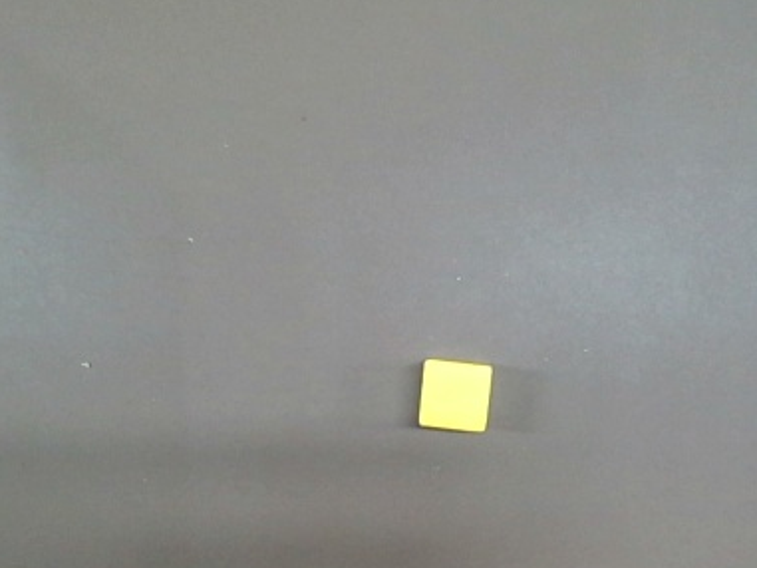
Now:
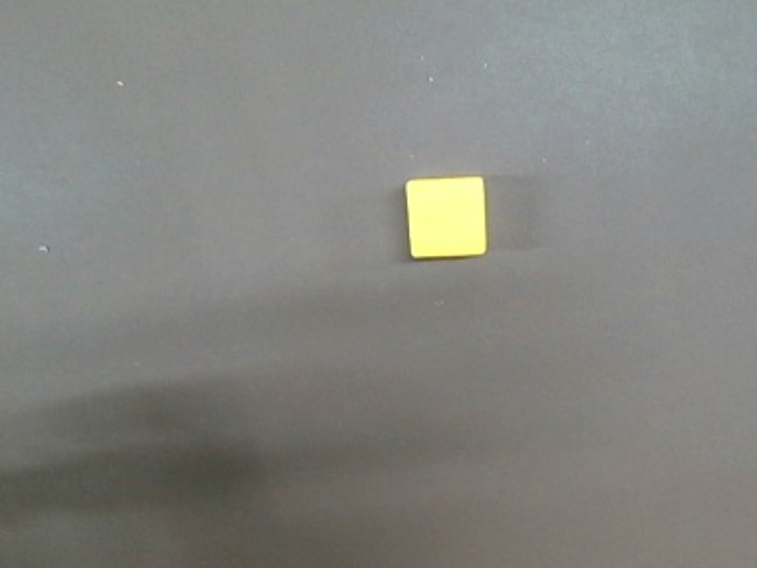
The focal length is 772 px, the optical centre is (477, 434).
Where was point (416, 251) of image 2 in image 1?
[422, 420]
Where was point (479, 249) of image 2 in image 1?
[480, 427]
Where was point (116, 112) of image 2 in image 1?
[181, 261]
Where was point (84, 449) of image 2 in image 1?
[73, 553]
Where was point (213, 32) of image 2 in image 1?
[280, 212]
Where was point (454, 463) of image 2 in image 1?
out of view
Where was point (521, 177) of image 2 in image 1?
[524, 371]
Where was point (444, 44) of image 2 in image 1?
[474, 253]
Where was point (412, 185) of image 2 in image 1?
[430, 364]
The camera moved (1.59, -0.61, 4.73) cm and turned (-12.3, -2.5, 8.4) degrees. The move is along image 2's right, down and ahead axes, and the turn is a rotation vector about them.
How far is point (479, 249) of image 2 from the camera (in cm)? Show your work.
Match in image 1: (480, 427)
Lens distortion: small
With the camera's turn undone = (480, 427) rotated by (12.3, 2.5, -8.4) degrees = (501, 256)
Parallax in x = 501 - 479 = 22 px
Pixels from centre = 501 - 477 = 24 px
Depth = (focal length * move right - pixels from centre * move ahead) / parallax = (772 * 1.59 - 24 * 4.73) / 22 = (1227.48 - 113.52) / 22 = 1113.96 / 22 = 50.6 cm
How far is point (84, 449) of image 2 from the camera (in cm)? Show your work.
Match in image 1: (73, 553)
Lens distortion: small
With the camera's turn undone = (73, 553) rotated by (12.3, 2.5, -8.4) degrees = (130, 439)
Parallax in x = 130 - 84 = 46 px
Pixels from centre = 130 - 477 = -347 px
Depth = (focal length * move right - pixels from centre * move ahead) / parallax = (772 * 1.59 - (-347) * 4.73) / 46 = (1227.48 - (-1641.31)) / 46 = 2868.79 / 46 = 62.4 cm
